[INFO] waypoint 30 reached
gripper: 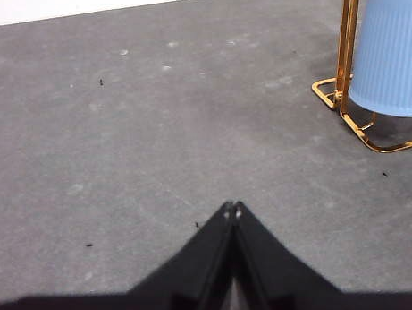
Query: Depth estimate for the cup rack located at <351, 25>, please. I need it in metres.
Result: 0.328 meters
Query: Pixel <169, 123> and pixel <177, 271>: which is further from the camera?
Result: Pixel <169, 123>
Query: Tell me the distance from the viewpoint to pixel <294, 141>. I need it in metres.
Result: 0.344 meters
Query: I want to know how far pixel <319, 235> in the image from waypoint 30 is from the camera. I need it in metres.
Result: 0.264 meters
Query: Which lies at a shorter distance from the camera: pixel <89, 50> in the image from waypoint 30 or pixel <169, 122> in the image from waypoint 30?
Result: Pixel <169, 122> in the image from waypoint 30
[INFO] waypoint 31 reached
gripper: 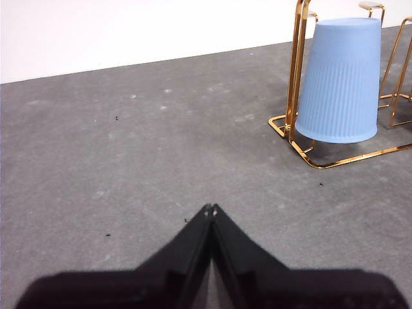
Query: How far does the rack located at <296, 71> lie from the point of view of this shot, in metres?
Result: 0.338 meters
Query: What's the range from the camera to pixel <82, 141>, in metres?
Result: 0.409 meters
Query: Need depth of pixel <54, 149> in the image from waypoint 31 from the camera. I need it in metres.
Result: 0.394 meters
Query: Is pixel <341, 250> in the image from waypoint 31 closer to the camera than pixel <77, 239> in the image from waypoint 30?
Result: Yep
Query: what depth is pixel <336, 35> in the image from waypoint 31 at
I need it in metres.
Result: 0.258 meters
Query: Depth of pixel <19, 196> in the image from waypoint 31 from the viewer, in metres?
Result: 0.321 meters
